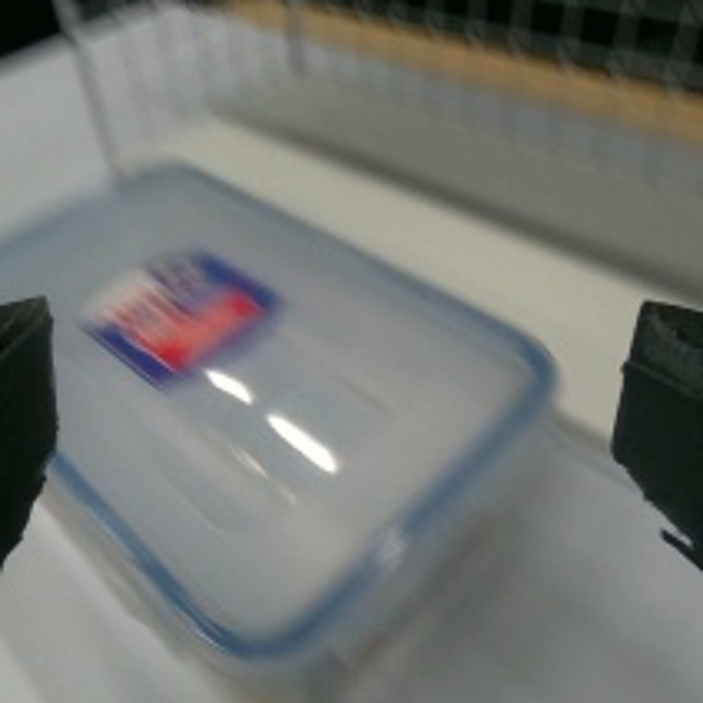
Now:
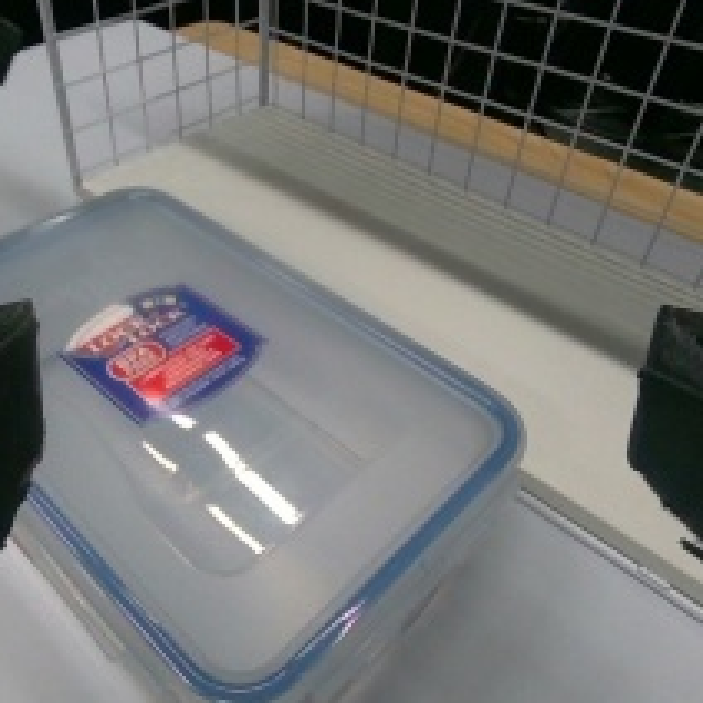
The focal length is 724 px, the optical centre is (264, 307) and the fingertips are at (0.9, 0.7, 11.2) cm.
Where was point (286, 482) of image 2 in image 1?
[311, 437]
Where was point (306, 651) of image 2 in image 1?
[327, 605]
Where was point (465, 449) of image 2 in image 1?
[496, 395]
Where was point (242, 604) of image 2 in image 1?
[265, 561]
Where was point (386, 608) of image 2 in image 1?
[410, 559]
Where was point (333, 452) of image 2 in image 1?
[359, 405]
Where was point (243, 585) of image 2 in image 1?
[266, 542]
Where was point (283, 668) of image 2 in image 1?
[303, 622]
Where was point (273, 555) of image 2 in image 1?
[296, 511]
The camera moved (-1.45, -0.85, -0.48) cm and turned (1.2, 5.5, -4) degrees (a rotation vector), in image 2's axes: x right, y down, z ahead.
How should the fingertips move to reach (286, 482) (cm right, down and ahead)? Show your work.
In image 1: (311, 437)
Lens distortion: small
Corrected for the turn = (311, 437) rotated by (-1.2, -5.5, 4) degrees = (232, 453)
Disparity in x = 232 − 286 = -54 px
Pixels from centre = 232 − 264 = -32 px
Depth = (focal length × move right − pixels from centre × move ahead) ÷ disparity = (724 × (-1.45) − (-32) × (-0.48)) ÷ (-54) = (-1049.8 − 15.36) ÷ (-54) = -1065.16 ÷ (-54) = 19.7 cm
Right of the camera = (x − centre x) × depth ÷ focal length = (286 − 264) × 19.7 ÷ 724 = 0.6 cm
Down from the camera = (y − centre y) × depth ÷ focal length = (482 − 307) × 19.7 ÷ 724 = 4.8 cm
Offset = (right, down, depth) − fingertips = (0.6, 4.8, 19.7) − (0.9, 0.7, 11.2) = (-0.3, 4.1, 8.5) cm
Between the fingers? no
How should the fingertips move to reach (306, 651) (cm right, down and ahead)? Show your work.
In image 1: (327, 605)
Lens distortion: small
Corrected for the turn = (327, 605) rotated by (-1.2, -5.5, 4) degrees = (236, 623)
Disparity in x = 236 − 306 = -70 px
Pixels from centre = 236 − 264 = -28 px
Depth = (focal length × move right − pixels from centre × move ahead) ÷ disparity = (724 × (-1.45) − (-28) × (-0.48)) ÷ (-70) = (-1049.8 − 13.44) ÷ (-70) = -1063.24 ÷ (-70) = 15.2 cm
Right of the camera = (x − centre x) × depth ÷ focal length = (306 − 264) × 15.2 ÷ 724 = 0.9 cm
Down from the camera = (y − centre y) × depth ÷ focal length = (651 − 307) × 15.2 ÷ 724 = 7.2 cm
Offset = (right, down, depth) − fingertips = (0.9, 7.2, 15.2) − (0.9, 0.7, 11.2) = (0.0, 6.5, 4.0) cm
Between the fingers? no
